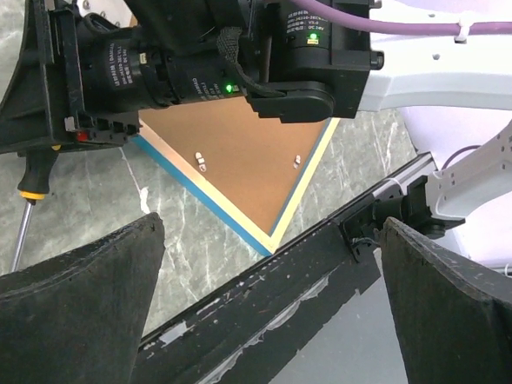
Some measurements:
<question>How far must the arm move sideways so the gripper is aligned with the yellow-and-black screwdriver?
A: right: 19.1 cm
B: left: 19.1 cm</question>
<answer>B</answer>
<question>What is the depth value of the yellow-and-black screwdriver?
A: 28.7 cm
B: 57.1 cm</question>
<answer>A</answer>
